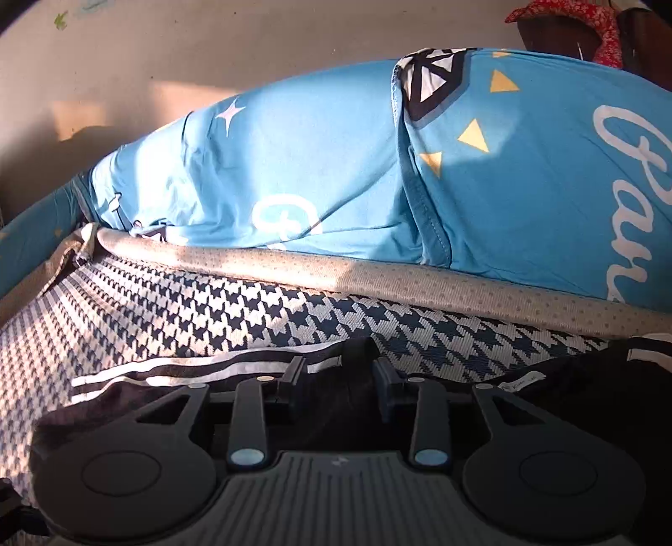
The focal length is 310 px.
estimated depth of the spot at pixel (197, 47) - 576 mm
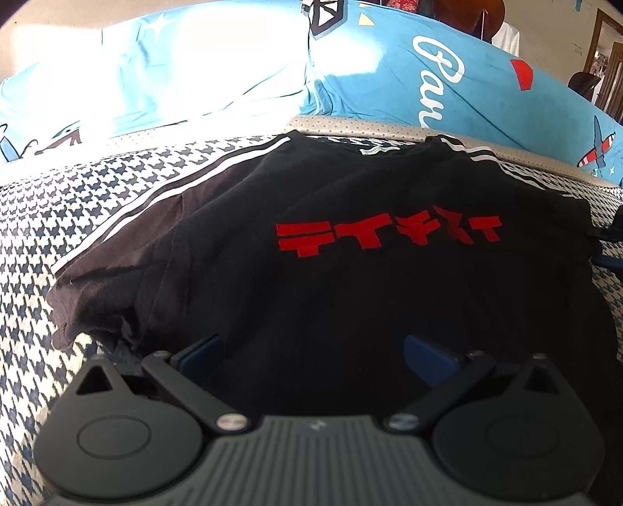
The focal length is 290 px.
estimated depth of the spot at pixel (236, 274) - 180 mm
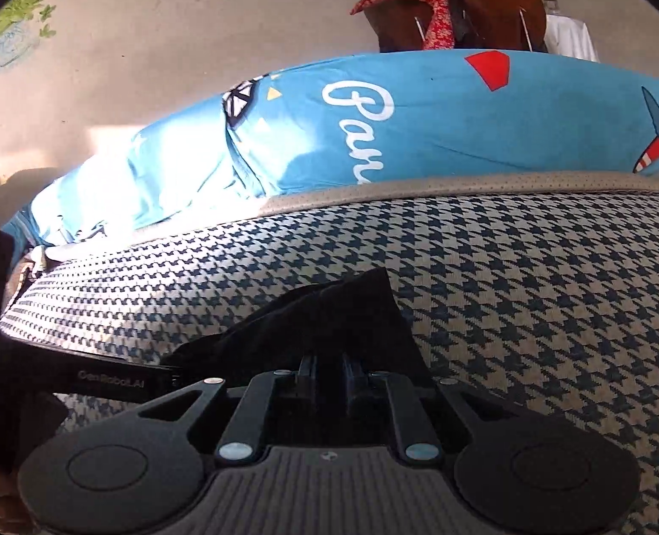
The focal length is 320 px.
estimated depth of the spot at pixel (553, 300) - 193 mm
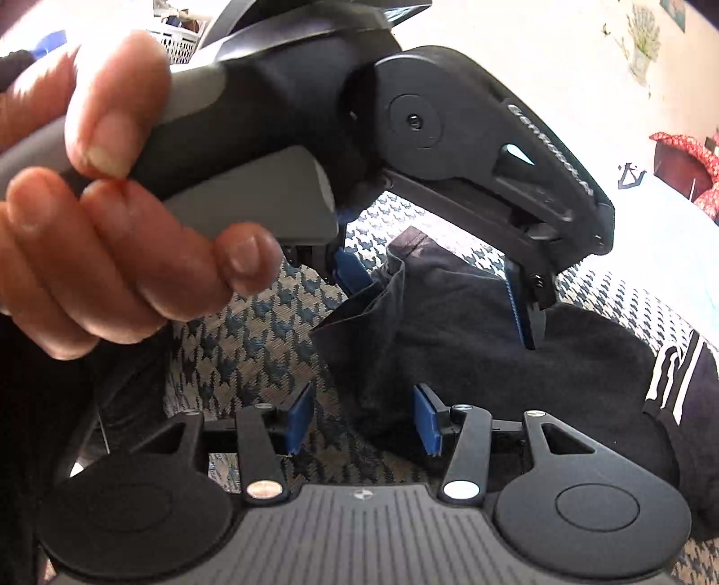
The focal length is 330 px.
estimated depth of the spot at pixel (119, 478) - 50 mm
